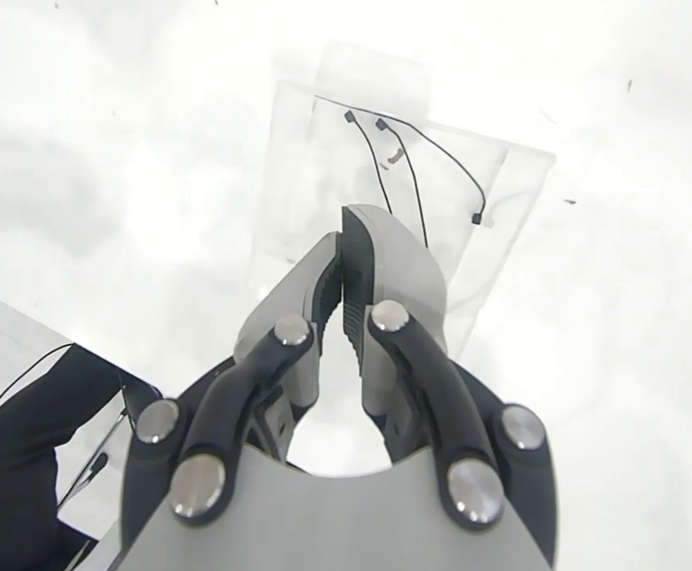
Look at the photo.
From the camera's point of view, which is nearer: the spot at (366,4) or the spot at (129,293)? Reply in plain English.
The spot at (366,4) is the nearer one.
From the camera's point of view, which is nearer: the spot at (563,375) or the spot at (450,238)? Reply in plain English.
The spot at (450,238) is the nearer one.
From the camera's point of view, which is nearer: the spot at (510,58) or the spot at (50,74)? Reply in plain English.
The spot at (510,58) is the nearer one.
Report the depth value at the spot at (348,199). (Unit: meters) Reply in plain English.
Depth: 0.170 meters.
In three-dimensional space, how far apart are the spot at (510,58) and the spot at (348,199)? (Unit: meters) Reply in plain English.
0.088 meters
